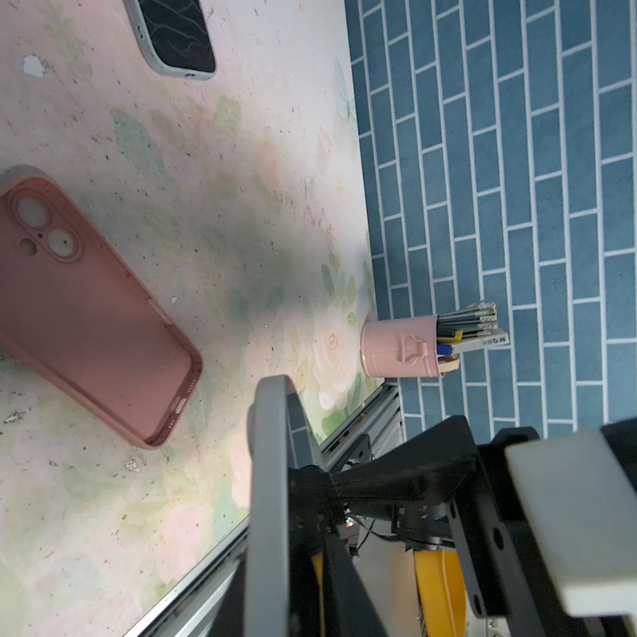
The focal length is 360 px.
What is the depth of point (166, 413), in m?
0.250
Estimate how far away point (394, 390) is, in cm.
72.5
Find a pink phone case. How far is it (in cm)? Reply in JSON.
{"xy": [61, 308], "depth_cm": 19.4}
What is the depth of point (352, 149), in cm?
59.2
